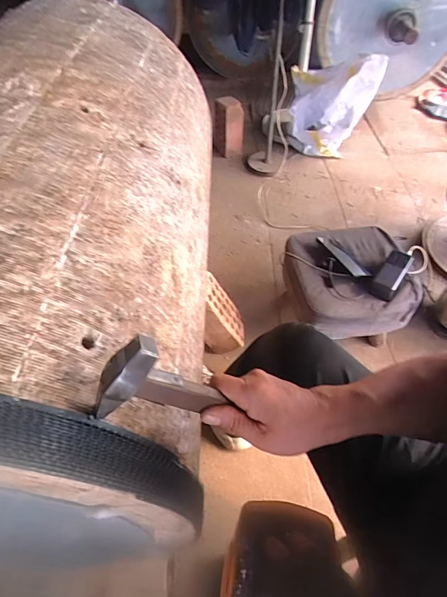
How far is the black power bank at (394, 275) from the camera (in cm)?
93.6
